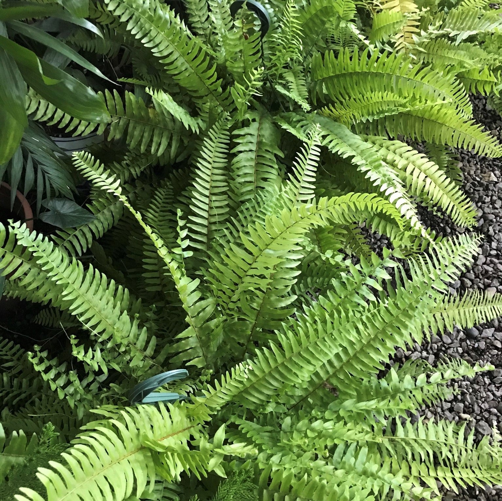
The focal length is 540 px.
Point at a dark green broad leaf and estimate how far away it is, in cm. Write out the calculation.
Position in the image: (54, 45)
Edge pixels: (11, 21), (112, 82)
Apparent size = sqrt((112 - 11)^2 + (82 - 21)^2) = 118 px
True size ≈ 22.1 cm
Depth = focal length * true size / apparent size = 540 * 22.1 / 118 = 101.1 cm
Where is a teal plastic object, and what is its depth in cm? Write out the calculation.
Position in the image: (152, 385)
Edge pixels: (129, 400), (188, 375)
Apparent size = sqrt((188 - 129)^2 + (400 - 375)^2) = 64 px
True size ≈ 9.8 cm
Depth = focal length * true size / apparent size = 540 * 9.8 / 64 = 82.7 cm
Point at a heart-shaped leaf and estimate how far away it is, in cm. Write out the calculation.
Position in the image: (64, 213)
Edge pixels: (42, 204), (95, 218)
Apparent size = sqrt((95 - 42)^2 + (218 - 204)^2) = 55 px
True size ≈ 11.6 cm
Depth = focal length * true size / apparent size = 540 * 11.6 / 55 = 113.9 cm
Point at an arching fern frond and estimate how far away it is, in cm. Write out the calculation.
Position in the image: (186, 287)
Edge pixels: (88, 153), (214, 355)
Apparent size = sqrt((214 - 88)^2 + (355 - 153)^2) = 238 px
True size ≈ 42.2 cm
Depth = focal length * true size / apparent size = 540 * 42.2 / 238 = 95.7 cm
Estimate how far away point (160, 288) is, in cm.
110.0
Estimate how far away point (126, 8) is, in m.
1.09
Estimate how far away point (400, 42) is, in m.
1.39
